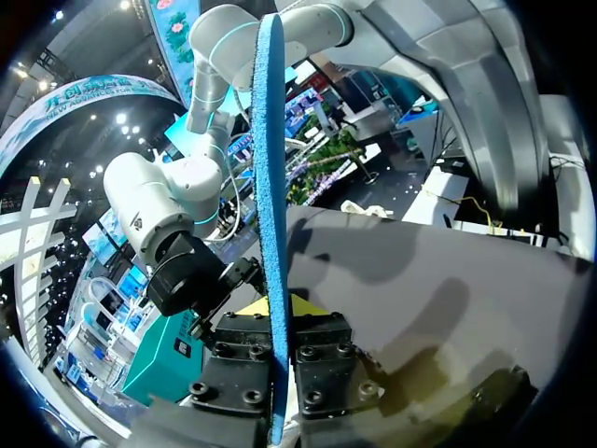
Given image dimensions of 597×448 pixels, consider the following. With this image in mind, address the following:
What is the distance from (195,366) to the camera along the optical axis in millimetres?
383

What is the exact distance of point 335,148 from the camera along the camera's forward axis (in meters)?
2.356

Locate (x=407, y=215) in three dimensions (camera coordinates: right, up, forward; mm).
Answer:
(432, 30, 650)

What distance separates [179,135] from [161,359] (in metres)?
2.189

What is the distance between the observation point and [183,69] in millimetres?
3117

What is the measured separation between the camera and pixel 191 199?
289 millimetres

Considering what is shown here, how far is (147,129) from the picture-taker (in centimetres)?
409.9

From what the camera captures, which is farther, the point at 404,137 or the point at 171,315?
the point at 404,137

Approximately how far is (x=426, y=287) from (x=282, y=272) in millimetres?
251

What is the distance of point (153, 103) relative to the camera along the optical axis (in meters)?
3.371

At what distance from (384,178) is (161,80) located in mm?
5344

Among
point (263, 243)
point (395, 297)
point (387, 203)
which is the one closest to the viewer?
point (263, 243)

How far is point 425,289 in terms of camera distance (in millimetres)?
213

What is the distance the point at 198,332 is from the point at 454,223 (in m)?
0.694

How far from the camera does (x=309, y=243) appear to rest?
0.568 metres

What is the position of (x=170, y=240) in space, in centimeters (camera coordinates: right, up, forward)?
(-14.9, -2.1, 21.0)

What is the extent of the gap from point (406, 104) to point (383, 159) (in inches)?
40.71

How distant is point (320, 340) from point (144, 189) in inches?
10.43

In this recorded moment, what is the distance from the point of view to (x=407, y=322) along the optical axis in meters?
0.200

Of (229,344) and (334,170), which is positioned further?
(334,170)

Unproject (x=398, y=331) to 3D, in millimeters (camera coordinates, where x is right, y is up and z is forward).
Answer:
(138, -139, 199)

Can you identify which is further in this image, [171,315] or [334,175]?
[334,175]

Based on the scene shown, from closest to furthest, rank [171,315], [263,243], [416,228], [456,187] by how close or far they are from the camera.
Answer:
[263,243] < [171,315] < [416,228] < [456,187]
